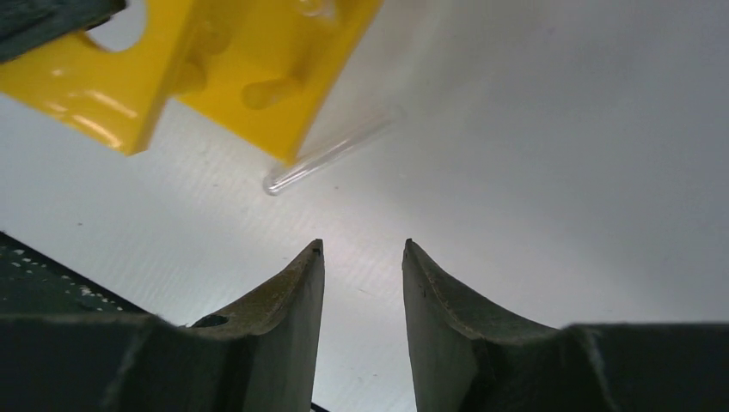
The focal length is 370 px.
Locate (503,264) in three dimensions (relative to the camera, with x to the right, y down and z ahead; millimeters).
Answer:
(78, 34, 214)

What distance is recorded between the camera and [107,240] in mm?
216

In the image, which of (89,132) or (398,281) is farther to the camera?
(398,281)

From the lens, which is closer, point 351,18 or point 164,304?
point 351,18

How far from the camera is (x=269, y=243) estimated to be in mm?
214

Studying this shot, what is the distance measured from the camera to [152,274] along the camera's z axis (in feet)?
0.728

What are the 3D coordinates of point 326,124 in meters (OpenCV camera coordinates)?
(-0.021, -0.043, 0.192)

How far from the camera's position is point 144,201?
0.683 ft

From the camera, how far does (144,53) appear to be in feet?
0.331

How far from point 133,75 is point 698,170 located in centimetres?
25.8

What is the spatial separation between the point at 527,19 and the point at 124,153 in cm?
17.8

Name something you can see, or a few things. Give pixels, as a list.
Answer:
- clear tube (332, 152)

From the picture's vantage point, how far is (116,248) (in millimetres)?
217

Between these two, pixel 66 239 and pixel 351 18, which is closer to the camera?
pixel 351 18

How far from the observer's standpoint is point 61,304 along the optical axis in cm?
22.7

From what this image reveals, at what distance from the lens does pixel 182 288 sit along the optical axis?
0.224 m

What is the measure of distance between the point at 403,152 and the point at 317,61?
0.204ft

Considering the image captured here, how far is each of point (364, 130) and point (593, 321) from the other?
180 mm
